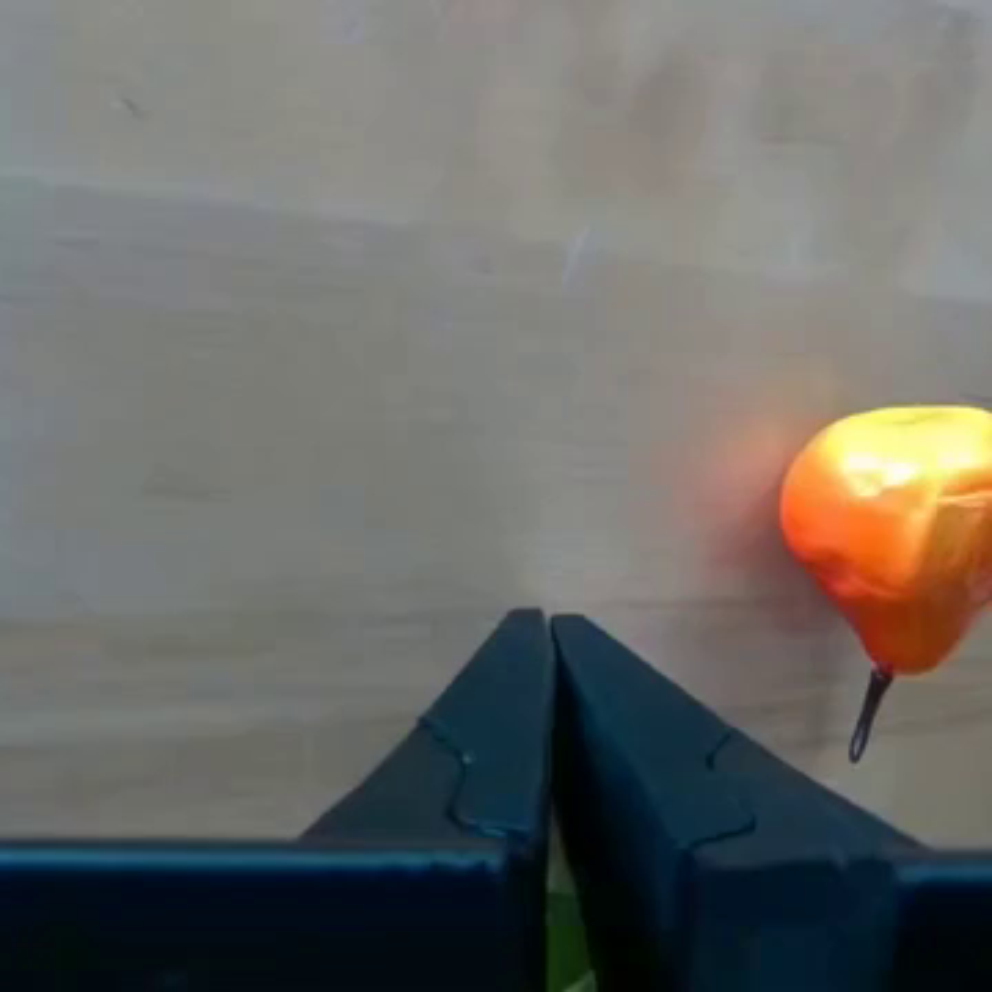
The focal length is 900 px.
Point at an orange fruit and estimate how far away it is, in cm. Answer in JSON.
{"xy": [913, 530], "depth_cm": 10.8}
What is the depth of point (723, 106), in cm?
12.4
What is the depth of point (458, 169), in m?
0.111
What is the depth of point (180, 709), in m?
0.103
